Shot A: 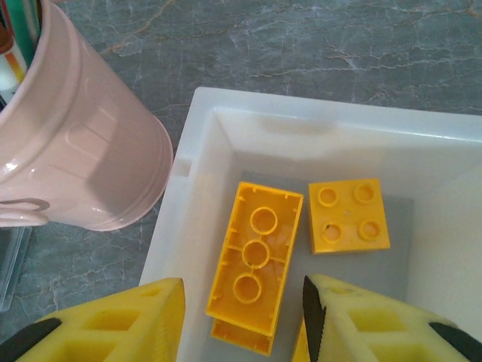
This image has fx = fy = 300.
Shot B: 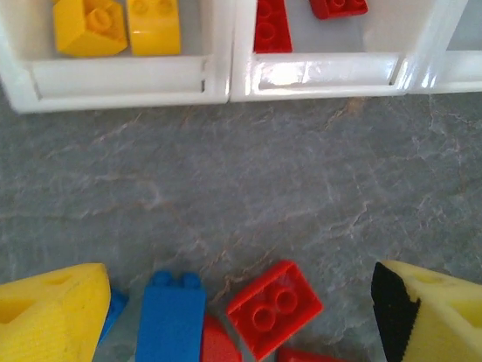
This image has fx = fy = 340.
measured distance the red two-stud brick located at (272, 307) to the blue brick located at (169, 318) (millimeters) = 57
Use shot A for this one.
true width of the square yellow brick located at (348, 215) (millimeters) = 31
